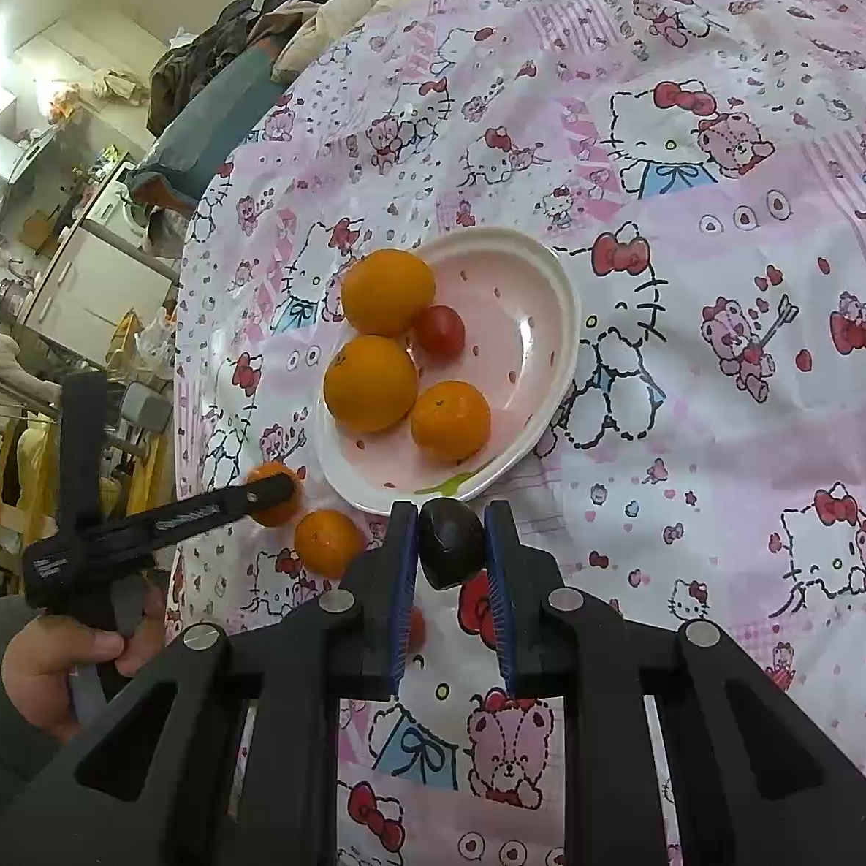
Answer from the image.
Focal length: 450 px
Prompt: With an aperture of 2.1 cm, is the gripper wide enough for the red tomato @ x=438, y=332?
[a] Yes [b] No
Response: b

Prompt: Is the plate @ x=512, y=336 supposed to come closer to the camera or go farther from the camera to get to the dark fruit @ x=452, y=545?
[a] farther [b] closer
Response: b

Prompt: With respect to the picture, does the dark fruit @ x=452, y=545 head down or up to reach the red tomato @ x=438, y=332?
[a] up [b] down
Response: a

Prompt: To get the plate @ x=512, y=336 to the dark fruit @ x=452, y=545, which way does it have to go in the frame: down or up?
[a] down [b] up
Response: a

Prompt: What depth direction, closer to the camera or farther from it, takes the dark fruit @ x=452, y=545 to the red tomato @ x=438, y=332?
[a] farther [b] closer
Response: a

